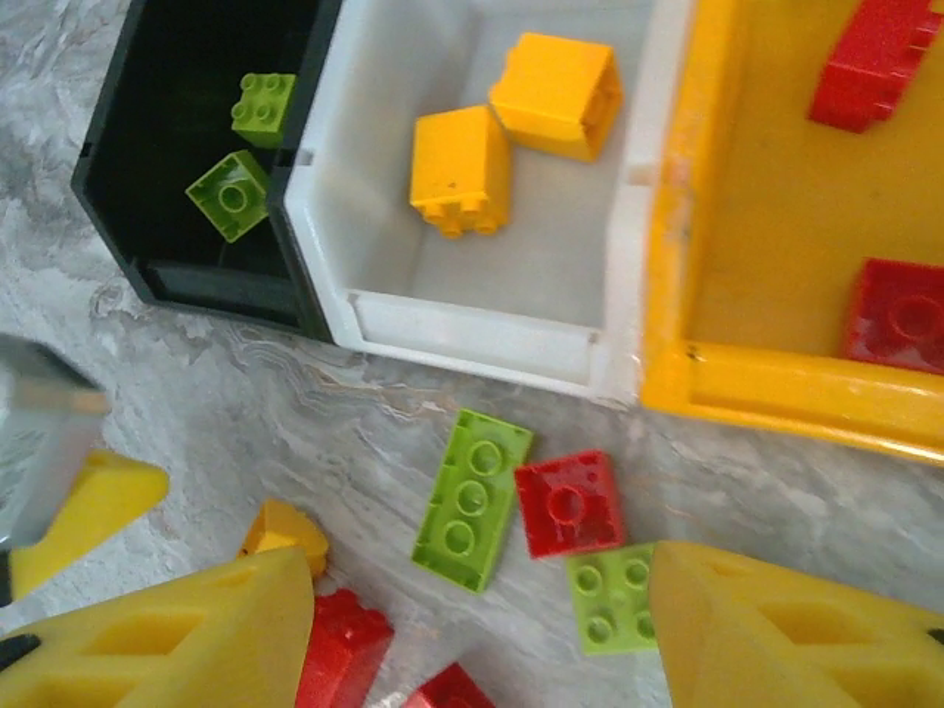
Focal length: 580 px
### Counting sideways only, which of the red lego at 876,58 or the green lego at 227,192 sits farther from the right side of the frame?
the green lego

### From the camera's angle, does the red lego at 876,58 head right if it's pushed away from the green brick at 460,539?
yes

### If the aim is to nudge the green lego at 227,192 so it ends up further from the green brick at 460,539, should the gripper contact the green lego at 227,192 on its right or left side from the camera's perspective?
right

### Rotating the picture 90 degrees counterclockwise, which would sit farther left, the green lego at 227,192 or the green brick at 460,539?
the green lego

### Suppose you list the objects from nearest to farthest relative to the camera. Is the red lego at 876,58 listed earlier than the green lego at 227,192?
yes

